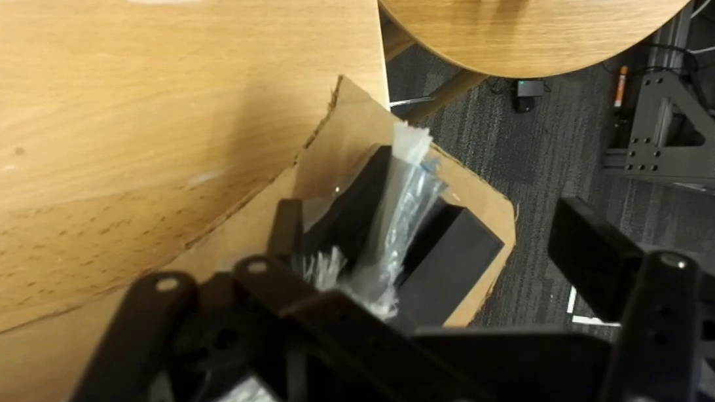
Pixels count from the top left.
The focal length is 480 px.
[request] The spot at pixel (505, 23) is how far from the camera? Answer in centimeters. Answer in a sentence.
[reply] The z-distance from the camera to the spot at pixel (505, 23) is 41.5 centimeters.
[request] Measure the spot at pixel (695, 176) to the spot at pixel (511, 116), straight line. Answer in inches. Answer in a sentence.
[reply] The direct distance between the spot at pixel (695, 176) and the spot at pixel (511, 116) works out to 18.7 inches.
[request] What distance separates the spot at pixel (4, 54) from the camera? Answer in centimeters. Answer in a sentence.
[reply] From where the picture was taken, the spot at pixel (4, 54) is about 19.9 centimeters away.
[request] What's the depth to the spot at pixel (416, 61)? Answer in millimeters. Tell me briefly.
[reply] The depth of the spot at pixel (416, 61) is 1165 millimeters.
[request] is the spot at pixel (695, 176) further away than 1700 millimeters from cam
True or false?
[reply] false
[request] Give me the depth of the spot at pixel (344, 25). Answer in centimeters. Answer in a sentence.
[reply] The distance from the camera to the spot at pixel (344, 25) is 24.6 centimeters.
